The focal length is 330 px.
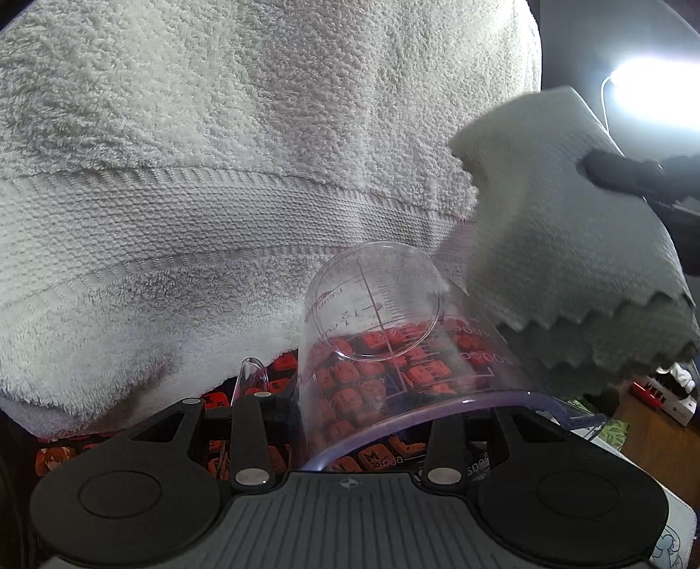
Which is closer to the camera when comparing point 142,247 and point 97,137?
point 97,137

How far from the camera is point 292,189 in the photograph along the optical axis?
0.191 meters

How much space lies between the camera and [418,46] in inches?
7.32

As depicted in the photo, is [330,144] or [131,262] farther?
[330,144]

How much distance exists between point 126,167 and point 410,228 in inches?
8.89

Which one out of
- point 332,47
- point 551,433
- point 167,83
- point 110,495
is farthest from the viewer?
point 332,47

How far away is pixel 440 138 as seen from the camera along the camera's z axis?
24.5 centimetres

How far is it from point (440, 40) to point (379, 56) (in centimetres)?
7.6

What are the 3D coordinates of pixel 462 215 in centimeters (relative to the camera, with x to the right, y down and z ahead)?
(11.4, -8.7, 30.8)

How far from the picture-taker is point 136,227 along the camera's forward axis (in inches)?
4.32

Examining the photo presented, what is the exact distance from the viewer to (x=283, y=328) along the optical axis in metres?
0.209

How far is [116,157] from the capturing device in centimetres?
9.1

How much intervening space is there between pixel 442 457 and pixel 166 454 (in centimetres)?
6.6

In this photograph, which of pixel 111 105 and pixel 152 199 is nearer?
pixel 111 105

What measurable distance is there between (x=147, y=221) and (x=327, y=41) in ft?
0.505

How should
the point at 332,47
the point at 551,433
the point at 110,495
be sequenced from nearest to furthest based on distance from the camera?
1. the point at 110,495
2. the point at 551,433
3. the point at 332,47

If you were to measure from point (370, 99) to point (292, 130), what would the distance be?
0.190 ft

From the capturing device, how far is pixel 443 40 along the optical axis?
0.197m

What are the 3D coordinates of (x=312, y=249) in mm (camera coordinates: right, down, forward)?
(-24, -34, 213)

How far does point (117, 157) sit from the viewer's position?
3.59 inches

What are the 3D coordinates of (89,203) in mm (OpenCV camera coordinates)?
(-97, -36, 89)

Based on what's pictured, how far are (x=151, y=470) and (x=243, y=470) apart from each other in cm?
2.3

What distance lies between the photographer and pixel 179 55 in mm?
99
